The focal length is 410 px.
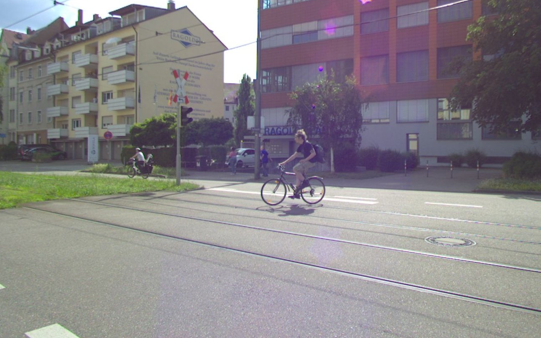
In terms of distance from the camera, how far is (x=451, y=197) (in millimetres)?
13400

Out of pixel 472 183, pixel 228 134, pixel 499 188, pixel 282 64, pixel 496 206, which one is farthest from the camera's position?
pixel 282 64

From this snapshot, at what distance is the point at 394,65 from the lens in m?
36.7

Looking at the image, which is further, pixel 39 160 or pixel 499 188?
pixel 39 160

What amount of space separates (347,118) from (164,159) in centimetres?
1559

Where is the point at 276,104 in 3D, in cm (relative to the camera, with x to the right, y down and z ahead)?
(68, -677, 4424)

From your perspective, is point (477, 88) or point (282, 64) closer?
point (477, 88)

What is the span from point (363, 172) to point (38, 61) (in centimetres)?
5572

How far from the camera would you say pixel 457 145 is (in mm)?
33981

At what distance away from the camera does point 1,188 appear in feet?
55.9

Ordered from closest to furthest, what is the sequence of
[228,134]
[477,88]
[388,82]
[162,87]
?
[477,88], [228,134], [388,82], [162,87]

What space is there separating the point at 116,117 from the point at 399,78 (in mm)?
31434

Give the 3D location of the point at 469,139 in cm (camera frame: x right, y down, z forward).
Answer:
(1664, -234, 3351)

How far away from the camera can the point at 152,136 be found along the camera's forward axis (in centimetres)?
3205

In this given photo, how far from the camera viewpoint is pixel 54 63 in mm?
58213

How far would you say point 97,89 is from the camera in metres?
50.8

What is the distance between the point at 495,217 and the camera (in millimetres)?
8835

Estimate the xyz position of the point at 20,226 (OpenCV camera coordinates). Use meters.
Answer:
(-4.80, 1.06, 8.47)

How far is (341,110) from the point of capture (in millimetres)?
21949

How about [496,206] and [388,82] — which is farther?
[388,82]

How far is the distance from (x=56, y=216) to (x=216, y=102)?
44948 millimetres

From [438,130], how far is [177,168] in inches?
866

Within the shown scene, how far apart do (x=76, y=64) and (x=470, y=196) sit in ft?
166
